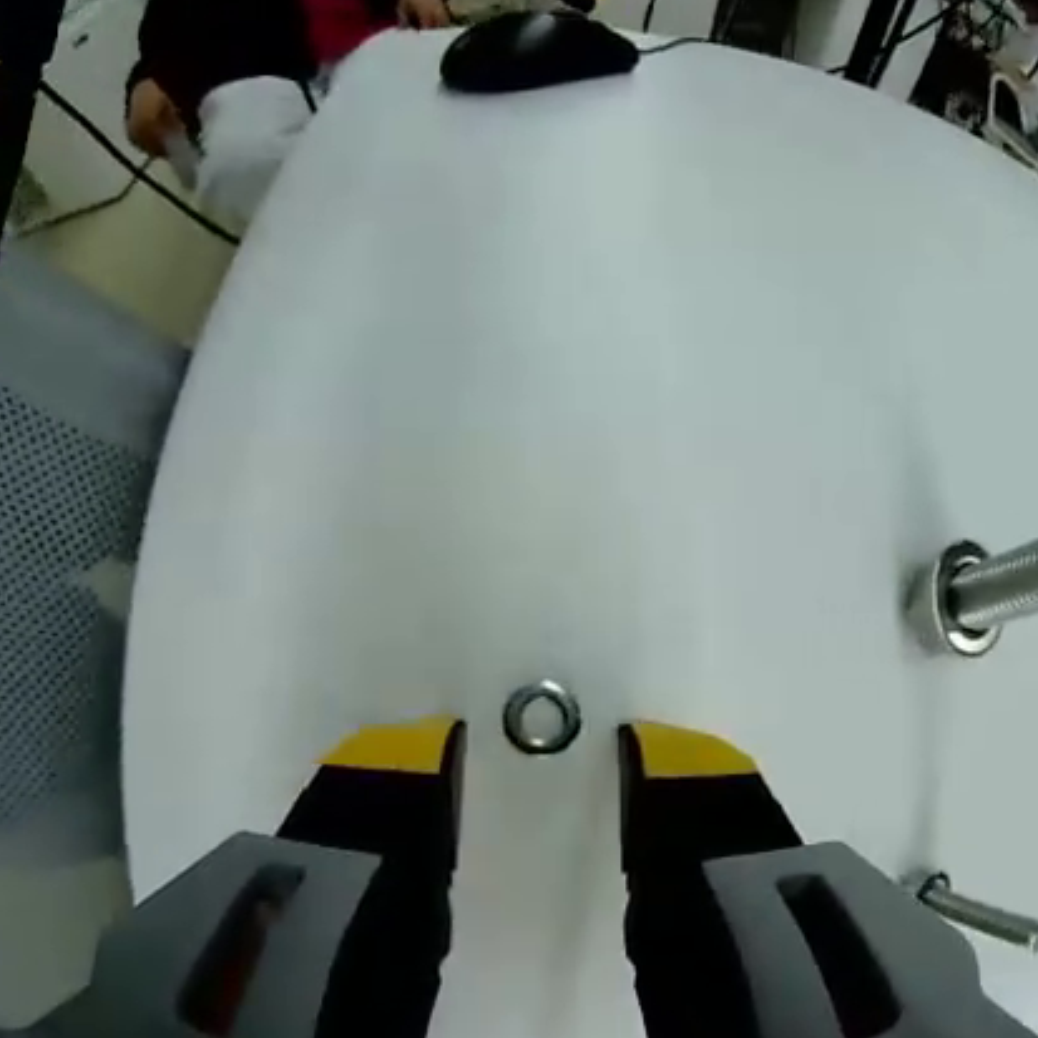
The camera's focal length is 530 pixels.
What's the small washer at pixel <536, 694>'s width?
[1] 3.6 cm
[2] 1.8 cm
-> [2]
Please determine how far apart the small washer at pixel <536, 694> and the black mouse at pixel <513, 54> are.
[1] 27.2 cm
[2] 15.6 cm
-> [1]
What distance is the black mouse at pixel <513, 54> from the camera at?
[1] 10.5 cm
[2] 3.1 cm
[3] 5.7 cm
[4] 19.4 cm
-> [4]
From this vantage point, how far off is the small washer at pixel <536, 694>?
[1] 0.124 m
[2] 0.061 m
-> [1]
